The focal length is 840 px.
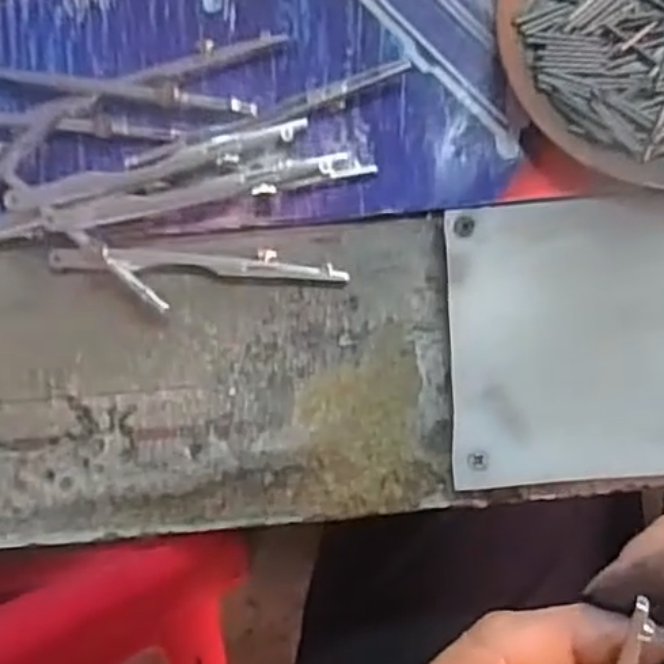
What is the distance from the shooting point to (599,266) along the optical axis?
26.4cm

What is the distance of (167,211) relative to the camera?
0.309 m

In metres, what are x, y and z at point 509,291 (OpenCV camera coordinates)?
(0.060, -0.013, 0.272)

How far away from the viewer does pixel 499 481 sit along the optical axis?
0.873ft

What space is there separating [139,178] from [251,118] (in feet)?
0.144

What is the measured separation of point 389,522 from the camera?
36.4 cm

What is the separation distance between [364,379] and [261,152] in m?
0.087

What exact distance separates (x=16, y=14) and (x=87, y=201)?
8.2 cm

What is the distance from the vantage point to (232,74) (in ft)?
1.037

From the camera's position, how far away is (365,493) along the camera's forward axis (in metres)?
0.282

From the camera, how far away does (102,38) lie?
32.8cm

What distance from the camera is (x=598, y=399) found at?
0.852 feet

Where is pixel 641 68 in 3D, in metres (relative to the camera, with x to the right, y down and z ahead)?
(0.106, -0.090, 0.277)

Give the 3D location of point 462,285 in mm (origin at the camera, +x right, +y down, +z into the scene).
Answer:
(45, -15, 277)

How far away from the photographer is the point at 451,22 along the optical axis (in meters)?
0.302

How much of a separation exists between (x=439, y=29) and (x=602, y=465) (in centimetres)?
16.3
